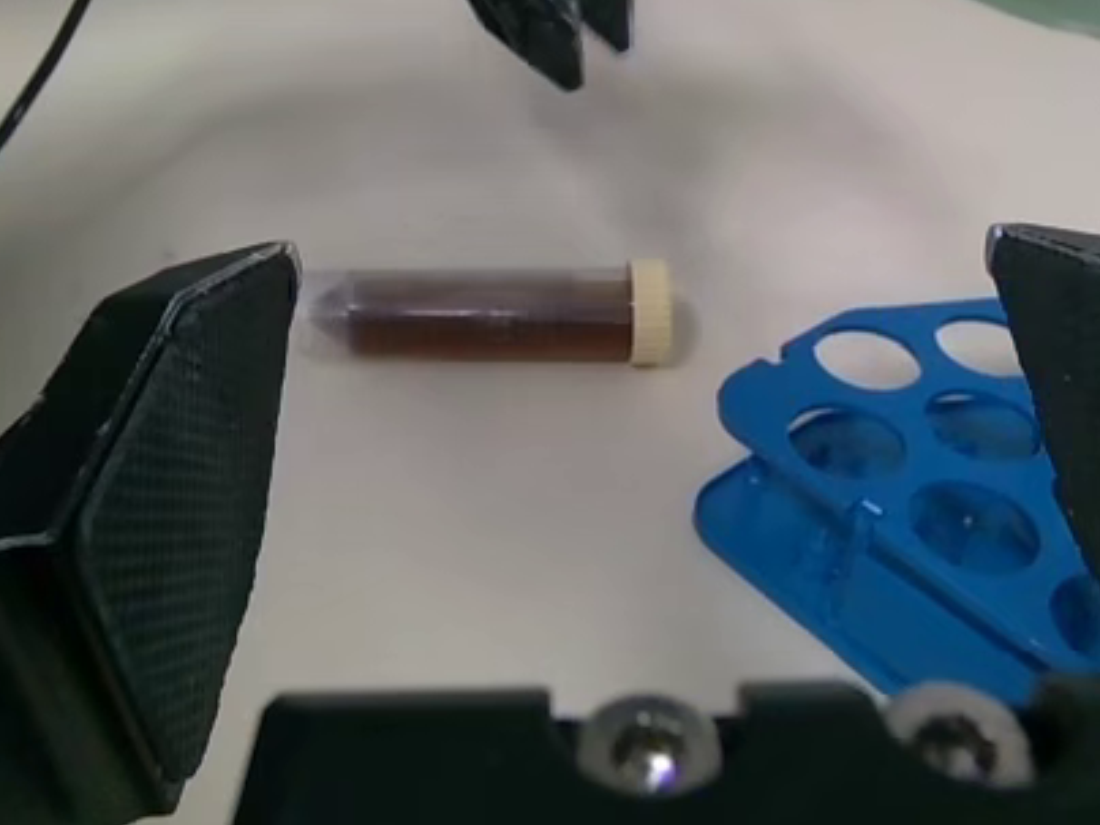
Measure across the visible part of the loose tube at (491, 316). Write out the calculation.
True size ≈ 2.7 cm
Edge pixels: (491, 270), (491, 360)
Size in the image = 360 - 270 = 90 px
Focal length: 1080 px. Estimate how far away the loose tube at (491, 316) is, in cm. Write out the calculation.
Depth = focal length * true size / size in the image = 1080 * 2.7 / 90 = 32.4 cm
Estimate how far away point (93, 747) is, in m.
0.07
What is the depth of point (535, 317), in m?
0.32
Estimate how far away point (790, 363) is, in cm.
27.8
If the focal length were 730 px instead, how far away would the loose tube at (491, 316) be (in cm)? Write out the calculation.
Depth = focal length * true size / size in the image = 730 * 2.7 / 90 = 21.9 cm
